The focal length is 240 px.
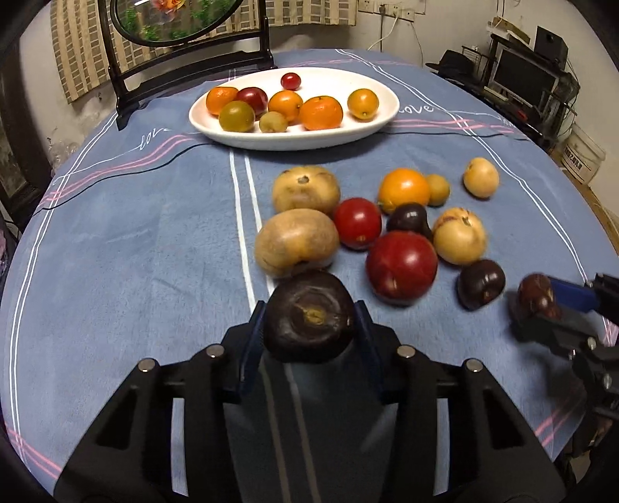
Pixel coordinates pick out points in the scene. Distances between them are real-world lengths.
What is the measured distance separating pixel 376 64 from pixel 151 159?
0.51 metres

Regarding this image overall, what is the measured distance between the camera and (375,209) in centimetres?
13.8

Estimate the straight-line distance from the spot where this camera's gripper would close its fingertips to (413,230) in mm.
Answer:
76

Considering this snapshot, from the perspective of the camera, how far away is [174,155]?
21.4 cm

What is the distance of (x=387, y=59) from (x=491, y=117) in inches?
13.25

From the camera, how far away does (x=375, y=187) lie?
0.609 feet

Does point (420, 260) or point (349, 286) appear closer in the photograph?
point (420, 260)

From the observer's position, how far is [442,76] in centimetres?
91.3

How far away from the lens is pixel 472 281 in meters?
0.11

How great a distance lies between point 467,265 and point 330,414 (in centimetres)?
11.8

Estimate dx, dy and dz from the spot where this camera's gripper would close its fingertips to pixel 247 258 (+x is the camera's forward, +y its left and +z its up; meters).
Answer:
(0.016, 0.039, 0.027)

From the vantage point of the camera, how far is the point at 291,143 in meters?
0.18

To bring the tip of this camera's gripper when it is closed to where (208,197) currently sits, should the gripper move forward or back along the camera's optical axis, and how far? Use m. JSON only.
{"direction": "forward", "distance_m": 0.049}

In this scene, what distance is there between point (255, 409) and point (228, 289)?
71 mm

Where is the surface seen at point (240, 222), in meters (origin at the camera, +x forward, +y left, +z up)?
(0.163, 0.048, 0.016)

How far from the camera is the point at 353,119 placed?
0.25 meters

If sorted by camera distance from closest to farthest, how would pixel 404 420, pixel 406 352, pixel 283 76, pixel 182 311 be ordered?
1. pixel 404 420
2. pixel 406 352
3. pixel 182 311
4. pixel 283 76

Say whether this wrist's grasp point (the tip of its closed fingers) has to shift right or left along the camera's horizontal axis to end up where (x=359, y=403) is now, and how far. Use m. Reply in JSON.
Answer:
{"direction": "right", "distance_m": 0.025}

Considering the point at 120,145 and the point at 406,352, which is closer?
the point at 406,352

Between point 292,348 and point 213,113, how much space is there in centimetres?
28.4

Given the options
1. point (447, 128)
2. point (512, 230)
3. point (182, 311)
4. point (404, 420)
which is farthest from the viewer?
point (447, 128)

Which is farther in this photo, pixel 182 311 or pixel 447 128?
pixel 447 128

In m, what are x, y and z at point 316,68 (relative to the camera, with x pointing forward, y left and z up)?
(0.312, -0.012, 0.291)

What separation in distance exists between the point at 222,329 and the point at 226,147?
0.17 metres

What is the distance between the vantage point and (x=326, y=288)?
112 millimetres

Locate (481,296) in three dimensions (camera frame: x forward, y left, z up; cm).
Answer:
(10.9, -10.0, -3.0)

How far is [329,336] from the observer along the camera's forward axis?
101 mm
